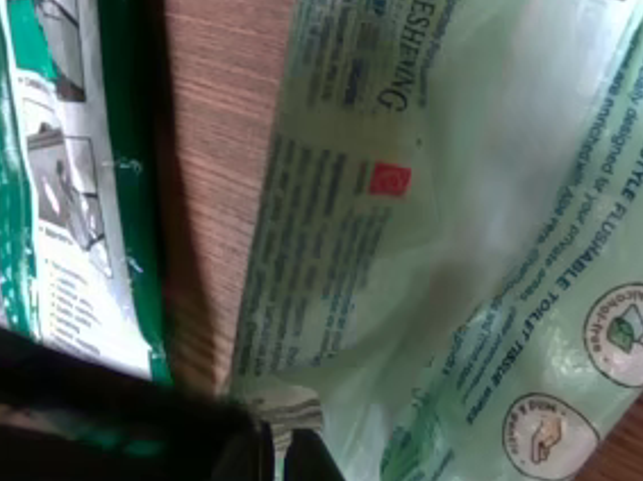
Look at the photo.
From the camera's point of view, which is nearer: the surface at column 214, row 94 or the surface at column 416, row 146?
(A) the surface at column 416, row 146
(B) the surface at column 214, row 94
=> A
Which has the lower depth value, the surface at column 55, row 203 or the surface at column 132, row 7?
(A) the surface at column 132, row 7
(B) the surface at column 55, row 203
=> A
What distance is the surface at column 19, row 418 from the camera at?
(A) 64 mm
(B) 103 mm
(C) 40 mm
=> B
